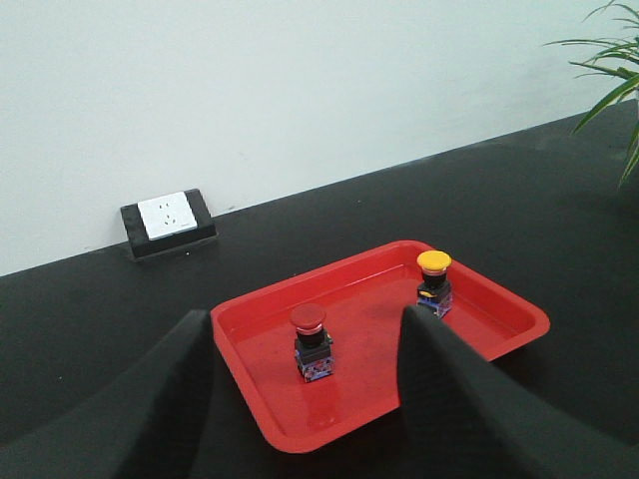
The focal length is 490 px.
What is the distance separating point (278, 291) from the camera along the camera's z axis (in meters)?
0.652

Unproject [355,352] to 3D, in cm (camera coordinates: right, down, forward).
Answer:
(5.3, 15.4, 56.3)

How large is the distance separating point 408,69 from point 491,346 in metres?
0.697

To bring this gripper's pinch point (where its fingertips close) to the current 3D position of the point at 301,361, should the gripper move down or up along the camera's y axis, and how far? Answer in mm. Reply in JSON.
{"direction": "down", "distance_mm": 122}

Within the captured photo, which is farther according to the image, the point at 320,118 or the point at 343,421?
the point at 320,118

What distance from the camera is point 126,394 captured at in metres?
0.080

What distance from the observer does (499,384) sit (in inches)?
3.32

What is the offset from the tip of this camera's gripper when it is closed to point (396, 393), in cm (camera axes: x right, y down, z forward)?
(8.7, 14.8, 37.9)

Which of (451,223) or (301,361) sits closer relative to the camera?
(301,361)

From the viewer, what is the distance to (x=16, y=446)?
0.065 m

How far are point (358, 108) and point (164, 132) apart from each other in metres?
0.406

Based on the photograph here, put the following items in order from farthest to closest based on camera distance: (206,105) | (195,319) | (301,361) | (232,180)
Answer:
(232,180) > (206,105) > (301,361) > (195,319)

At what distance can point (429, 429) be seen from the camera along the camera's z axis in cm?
9.9

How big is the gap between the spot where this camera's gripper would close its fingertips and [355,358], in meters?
0.455

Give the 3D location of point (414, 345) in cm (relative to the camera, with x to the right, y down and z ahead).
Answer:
(2.3, 2.8, 10.7)

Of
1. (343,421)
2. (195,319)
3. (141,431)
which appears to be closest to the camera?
(141,431)

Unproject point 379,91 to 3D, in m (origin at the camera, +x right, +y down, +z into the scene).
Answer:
(0.150, -0.270, 1.057)

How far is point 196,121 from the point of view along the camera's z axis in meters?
0.913

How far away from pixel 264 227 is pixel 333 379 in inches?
17.03

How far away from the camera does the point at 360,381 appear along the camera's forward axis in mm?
521

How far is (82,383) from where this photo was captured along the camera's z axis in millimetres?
578

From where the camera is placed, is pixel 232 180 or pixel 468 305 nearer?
pixel 468 305

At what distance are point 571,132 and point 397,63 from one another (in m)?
0.481

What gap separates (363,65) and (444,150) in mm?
310

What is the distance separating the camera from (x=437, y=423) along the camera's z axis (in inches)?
3.71

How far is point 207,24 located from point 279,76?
0.528 feet

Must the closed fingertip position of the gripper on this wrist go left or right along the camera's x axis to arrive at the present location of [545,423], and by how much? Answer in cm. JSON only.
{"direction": "right", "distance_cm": 3.4}
